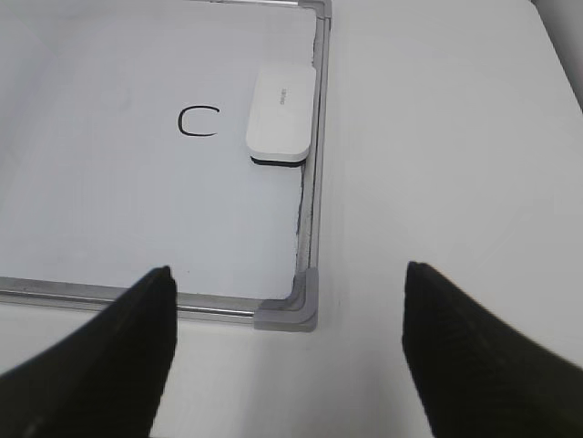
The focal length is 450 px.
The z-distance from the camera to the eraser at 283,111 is 43.5 centimeters.
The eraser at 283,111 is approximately 6.1 centimeters in width.
